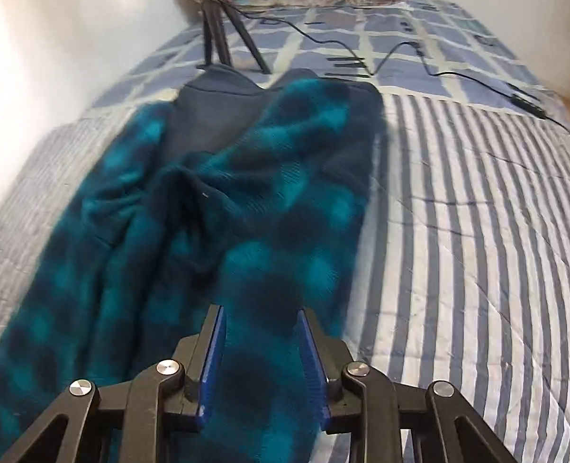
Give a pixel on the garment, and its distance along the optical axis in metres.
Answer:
(254,215), 0.203 metres

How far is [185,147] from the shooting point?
0.292 metres

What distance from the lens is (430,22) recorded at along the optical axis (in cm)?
58.8

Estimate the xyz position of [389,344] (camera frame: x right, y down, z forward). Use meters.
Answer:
(0.070, 0.073, 0.172)

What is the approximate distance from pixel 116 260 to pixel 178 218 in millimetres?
58

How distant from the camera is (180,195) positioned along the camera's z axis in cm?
20.0

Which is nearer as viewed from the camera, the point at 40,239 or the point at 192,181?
the point at 192,181

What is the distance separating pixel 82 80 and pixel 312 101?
614 millimetres

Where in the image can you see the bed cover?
(491, 239)

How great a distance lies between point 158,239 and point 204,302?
0.058 metres

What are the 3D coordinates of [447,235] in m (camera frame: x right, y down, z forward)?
(0.132, 0.002, 0.211)

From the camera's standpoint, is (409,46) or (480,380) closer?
(480,380)

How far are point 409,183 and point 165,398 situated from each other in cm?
24.7

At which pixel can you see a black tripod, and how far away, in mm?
(223, 34), 345 mm

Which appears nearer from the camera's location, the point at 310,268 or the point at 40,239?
the point at 310,268

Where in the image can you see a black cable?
[457, 75]

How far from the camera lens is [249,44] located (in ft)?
1.291

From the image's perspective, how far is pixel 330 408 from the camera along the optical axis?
0.070m

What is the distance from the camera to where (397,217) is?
8.97 inches

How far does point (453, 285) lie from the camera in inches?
7.38

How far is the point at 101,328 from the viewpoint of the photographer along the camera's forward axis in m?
0.160
